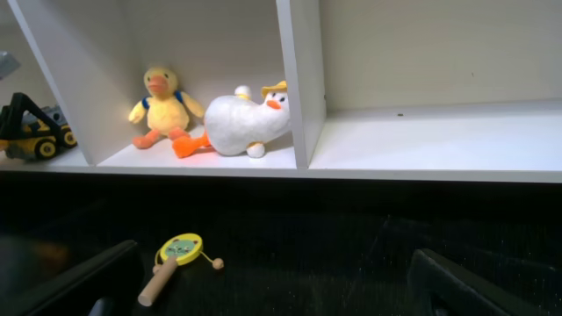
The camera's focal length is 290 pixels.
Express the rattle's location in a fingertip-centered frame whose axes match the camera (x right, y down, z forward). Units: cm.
-11.9, 7.7, 24.5
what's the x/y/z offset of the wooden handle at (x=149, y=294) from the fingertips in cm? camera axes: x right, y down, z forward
-13.1, 10.4, 18.8
